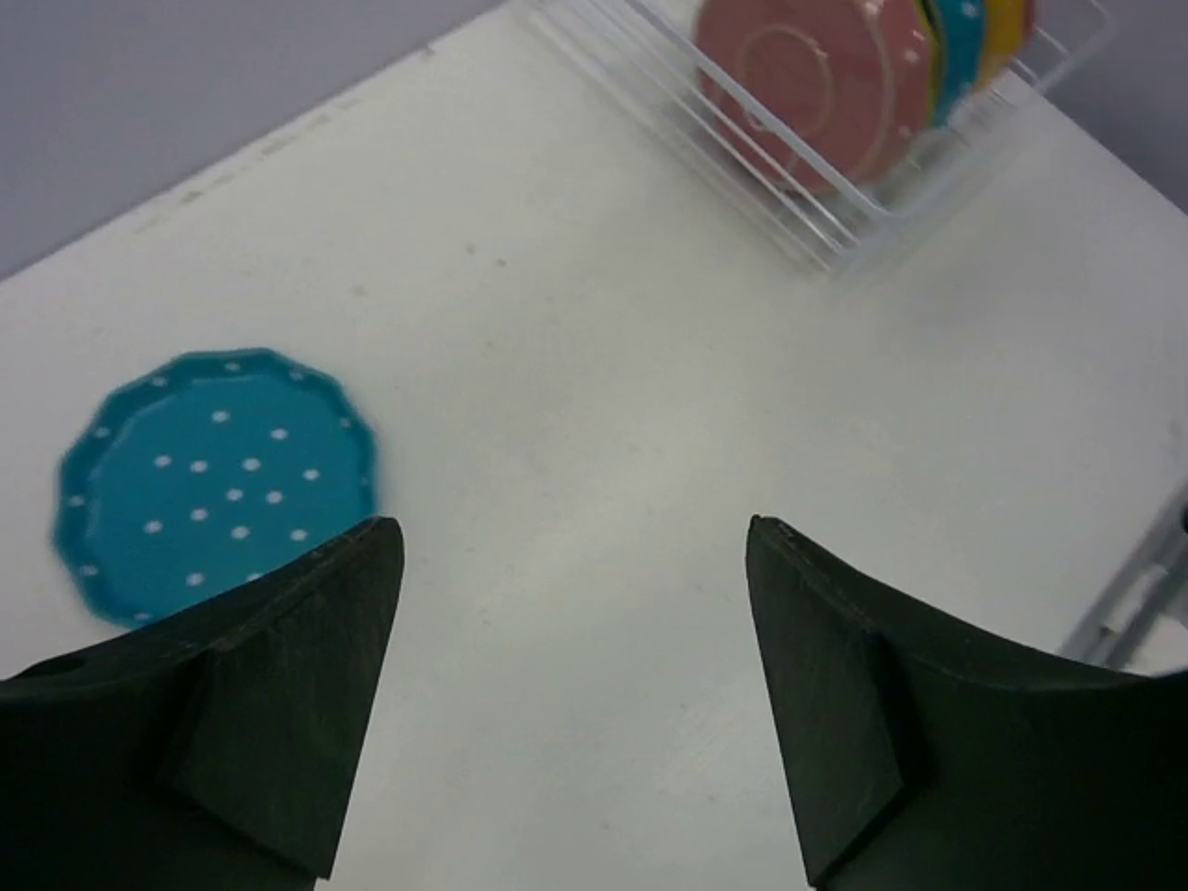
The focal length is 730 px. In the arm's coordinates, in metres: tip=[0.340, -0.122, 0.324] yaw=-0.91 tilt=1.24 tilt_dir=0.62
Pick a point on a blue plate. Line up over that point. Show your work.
Blue plate: at (216, 468)
Going straight down, the gripper lands at: (528, 660)
Gap right in the picture ≈ -0.206 m
Gap up in the picture ≈ 0.117 m
Picture right, in the arm's axes = (cos(yaw), sin(yaw)) = (cos(-0.91), sin(-0.91)) = (0.614, -0.790)
Picture up, in the arm's axes = (-sin(yaw), cos(yaw)) = (0.790, 0.614)
Move = gap right × picture right + gap up × picture up = -0.206 × (0.614, -0.790) + 0.117 × (0.790, 0.614) = (-0.034, 0.235) m
Target = tip + move = (0.340, -0.122) + (-0.034, 0.235) = (0.306, 0.113) m
Length of the move = √((-0.034)² + 0.235²) = 0.237 m
Lined up before the move (within 0.02 m)? 0.237 ≥ 0.02, so no
